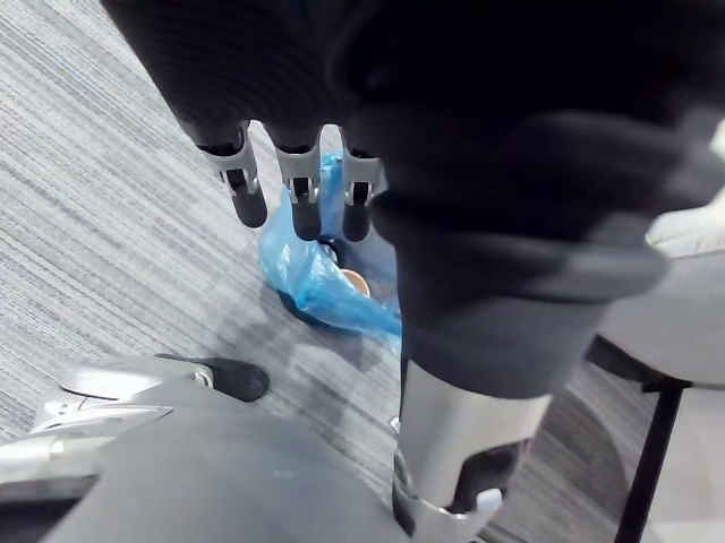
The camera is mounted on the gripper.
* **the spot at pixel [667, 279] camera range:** 48.3 cm
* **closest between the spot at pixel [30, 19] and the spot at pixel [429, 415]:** The spot at pixel [429, 415]
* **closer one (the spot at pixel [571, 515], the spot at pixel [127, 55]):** The spot at pixel [127, 55]
